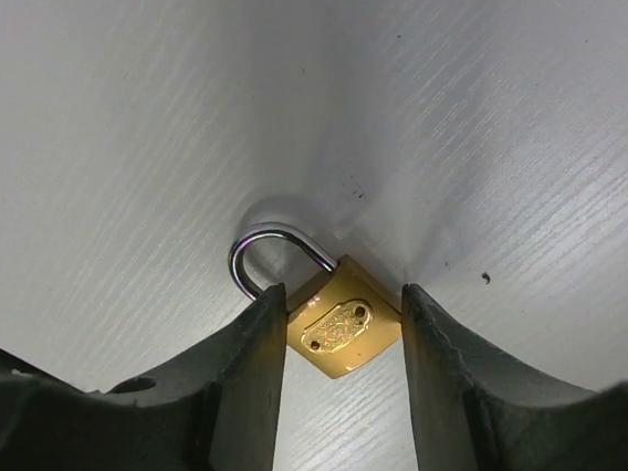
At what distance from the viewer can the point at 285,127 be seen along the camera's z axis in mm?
133

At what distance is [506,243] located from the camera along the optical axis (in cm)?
14.0

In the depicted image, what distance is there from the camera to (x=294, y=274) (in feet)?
0.514

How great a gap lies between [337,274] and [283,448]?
97mm

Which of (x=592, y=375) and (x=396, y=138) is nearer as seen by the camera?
(x=396, y=138)

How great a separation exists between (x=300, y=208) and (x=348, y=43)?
1.92 inches

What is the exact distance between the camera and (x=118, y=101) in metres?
0.136

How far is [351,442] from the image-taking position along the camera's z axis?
0.643 feet

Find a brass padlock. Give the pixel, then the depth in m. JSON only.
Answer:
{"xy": [347, 328], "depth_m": 0.155}

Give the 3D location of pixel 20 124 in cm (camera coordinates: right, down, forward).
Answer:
(-8.4, -3.2, 14.4)

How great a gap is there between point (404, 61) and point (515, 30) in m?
0.027

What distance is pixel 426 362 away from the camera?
96mm

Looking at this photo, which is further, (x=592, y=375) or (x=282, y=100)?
(x=592, y=375)

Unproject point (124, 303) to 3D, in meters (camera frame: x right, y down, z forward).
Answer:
(-0.067, 0.024, 0.174)

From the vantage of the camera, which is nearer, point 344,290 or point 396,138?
point 396,138

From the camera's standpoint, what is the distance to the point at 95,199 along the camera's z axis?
0.153 metres

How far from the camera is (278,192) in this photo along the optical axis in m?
0.143

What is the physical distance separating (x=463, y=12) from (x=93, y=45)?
9.5 cm
